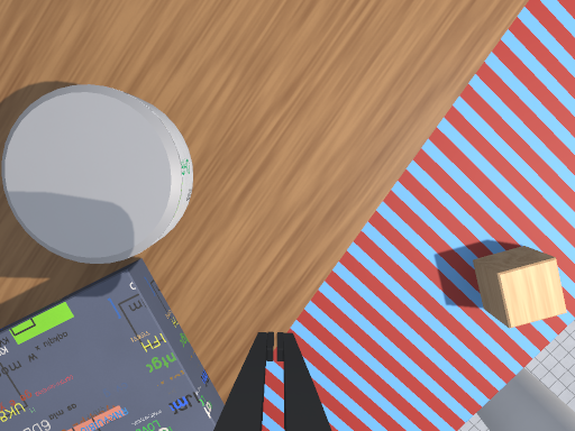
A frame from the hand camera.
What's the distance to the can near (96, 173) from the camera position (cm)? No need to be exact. 20 cm
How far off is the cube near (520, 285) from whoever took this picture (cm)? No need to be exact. 22 cm
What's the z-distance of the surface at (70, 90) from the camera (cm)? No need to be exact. 20 cm
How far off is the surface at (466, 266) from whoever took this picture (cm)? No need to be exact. 25 cm
